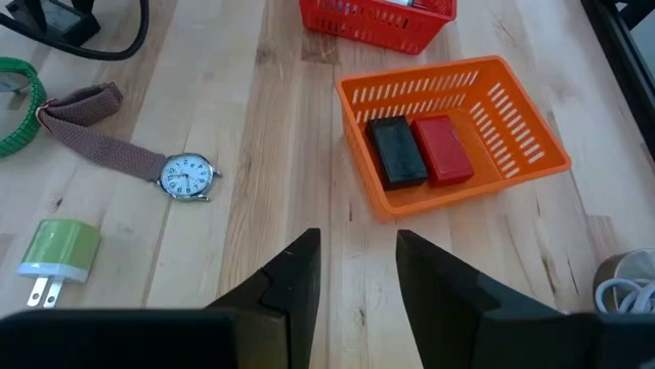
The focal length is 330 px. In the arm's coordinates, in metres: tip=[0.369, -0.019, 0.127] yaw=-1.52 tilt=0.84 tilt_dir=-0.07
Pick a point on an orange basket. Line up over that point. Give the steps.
Orange basket: at (512, 122)
Going straight down, the gripper lands at: (315, 304)
Gap right in the picture ≈ 0.158 m
Gap up in the picture ≈ 0.143 m
Picture right, in the arm's axes = (cos(yaw), sin(yaw)) = (cos(-1.52), sin(-1.52)) = (0.051, -0.999)
Picture up, in the arm's axes = (-sin(yaw), cos(yaw)) = (0.999, 0.051)
Move = gap right × picture right + gap up × picture up = 0.158 × (0.051, -0.999) + 0.143 × (0.999, 0.051) = (0.151, -0.151) m
Goal = tip + move = (0.369, -0.019) + (0.151, -0.151) = (0.520, -0.170) m
Length of the move = √(0.151² + (-0.151)²) = 0.214 m
Lined up to begin with (within 0.02 m)? 0.214 ≥ 0.02, so no
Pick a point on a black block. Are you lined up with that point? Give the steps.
Black block: at (398, 151)
Going straight down, the gripper lands at: (315, 304)
Gap right in the picture ≈ 0.064 m
Gap up in the picture ≈ 0.118 m
Picture right, in the arm's axes = (cos(yaw), sin(yaw)) = (cos(-1.52), sin(-1.52)) = (0.051, -0.999)
Picture up, in the arm's axes = (-sin(yaw), cos(yaw)) = (0.999, 0.051)
Move = gap right × picture right + gap up × picture up = 0.064 × (0.051, -0.999) + 0.118 × (0.999, 0.051) = (0.121, -0.058) m
Goal = tip + move = (0.369, -0.019) + (0.121, -0.058) = (0.490, -0.077) m
Length of the move = √(0.121² + (-0.058)²) = 0.134 m
Lined up (within 0.02 m)? 0.134 ≥ 0.02, so no
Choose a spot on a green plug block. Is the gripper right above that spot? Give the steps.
Green plug block: at (61, 251)
Going straight down, the gripper lands at: (315, 304)
Gap right in the picture ≈ -0.158 m
Gap up in the picture ≈ 0.023 m
Picture right, in the arm's axes = (cos(yaw), sin(yaw)) = (cos(-1.52), sin(-1.52)) = (0.051, -0.999)
Picture up, in the arm's axes = (-sin(yaw), cos(yaw)) = (0.999, 0.051)
Move = gap right × picture right + gap up × picture up = -0.158 × (0.051, -0.999) + 0.023 × (0.999, 0.051) = (0.015, 0.159) m
Goal = tip + move = (0.369, -0.019) + (0.015, 0.159) = (0.384, 0.140) m
Length of the move = √(0.015² + 0.159²) = 0.160 m
Lined up (within 0.02 m)? 0.160 ≥ 0.02, so no
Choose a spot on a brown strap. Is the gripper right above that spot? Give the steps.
Brown strap: at (113, 149)
Going straight down, the gripper lands at: (315, 304)
Gap right in the picture ≈ -0.160 m
Gap up in the picture ≈ 0.107 m
Picture right, in the arm's axes = (cos(yaw), sin(yaw)) = (cos(-1.52), sin(-1.52)) = (0.051, -0.999)
Picture up, in the arm's axes = (-sin(yaw), cos(yaw)) = (0.999, 0.051)
Move = gap right × picture right + gap up × picture up = -0.160 × (0.051, -0.999) + 0.107 × (0.999, 0.051) = (0.099, 0.165) m
Goal = tip + move = (0.369, -0.019) + (0.099, 0.165) = (0.468, 0.146) m
Length of the move = √(0.099² + 0.165²) = 0.192 m
Lined up (within 0.02 m)? 0.192 ≥ 0.02, so no
